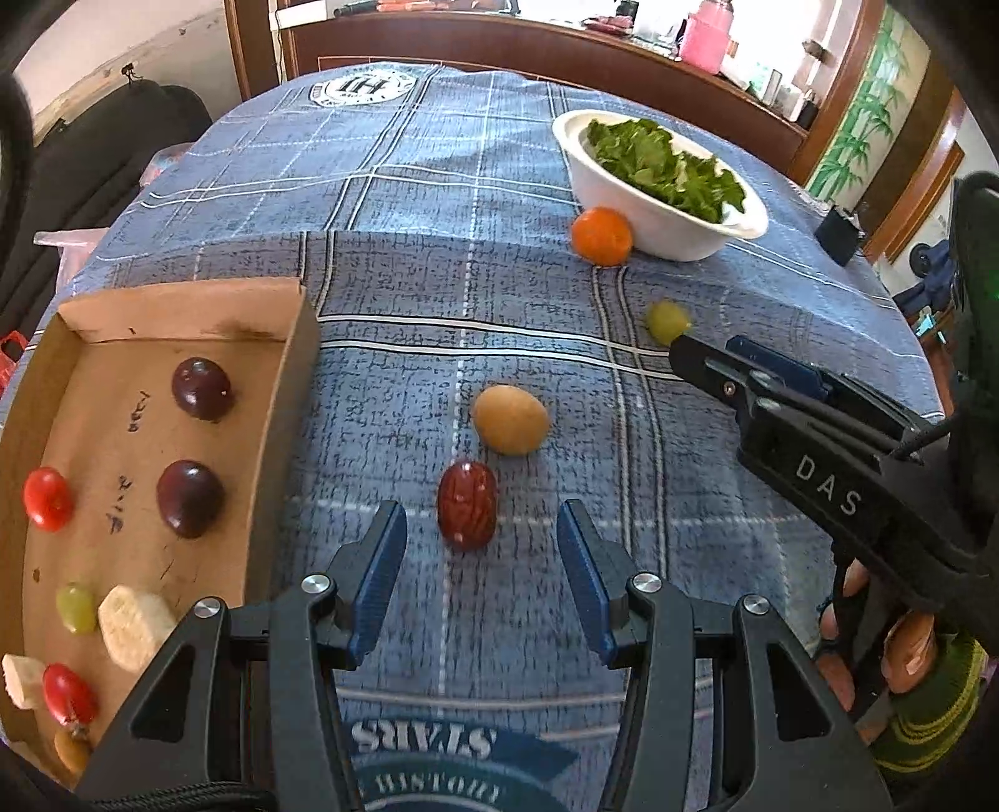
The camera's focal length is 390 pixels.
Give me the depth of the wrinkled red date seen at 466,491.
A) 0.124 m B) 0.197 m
A)
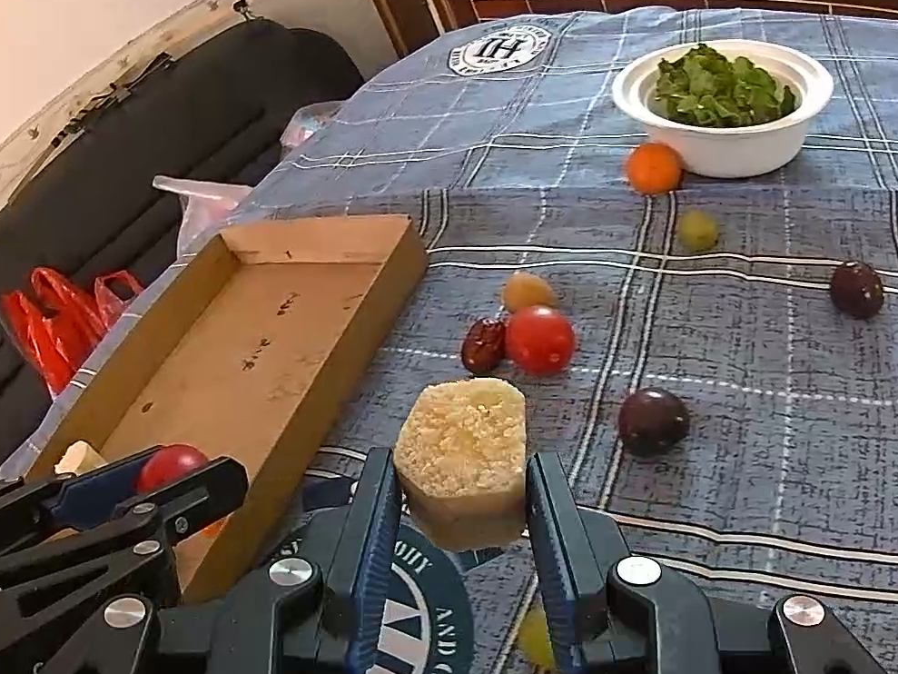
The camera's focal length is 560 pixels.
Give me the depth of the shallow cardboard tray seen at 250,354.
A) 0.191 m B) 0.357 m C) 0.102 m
B)
